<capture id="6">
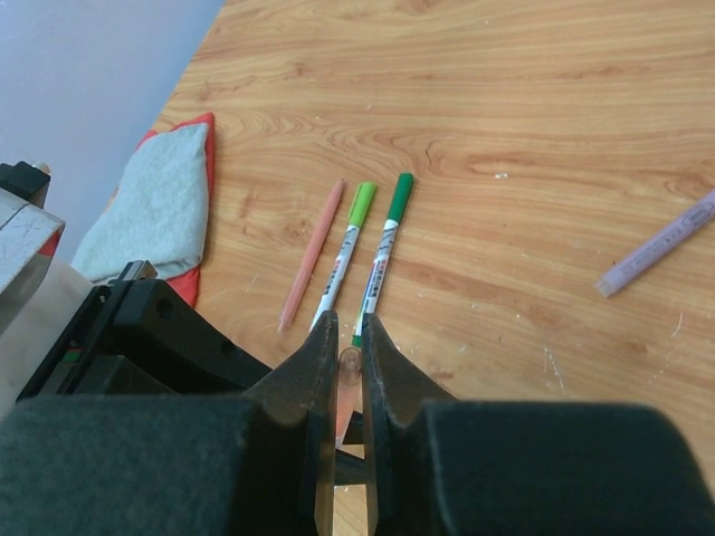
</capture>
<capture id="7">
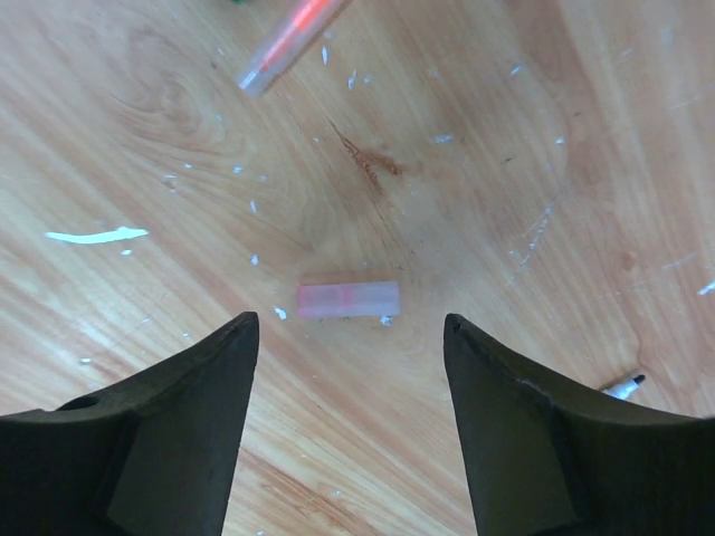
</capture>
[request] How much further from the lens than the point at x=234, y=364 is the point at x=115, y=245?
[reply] ~37 mm.
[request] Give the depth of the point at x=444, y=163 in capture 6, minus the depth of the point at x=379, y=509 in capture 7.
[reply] 89 mm.
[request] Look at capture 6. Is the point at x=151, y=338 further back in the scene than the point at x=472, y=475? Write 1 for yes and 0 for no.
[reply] 1
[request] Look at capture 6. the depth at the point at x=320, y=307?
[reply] ~340 mm.
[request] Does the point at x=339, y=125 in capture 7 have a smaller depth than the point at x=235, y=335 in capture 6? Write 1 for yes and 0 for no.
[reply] 1
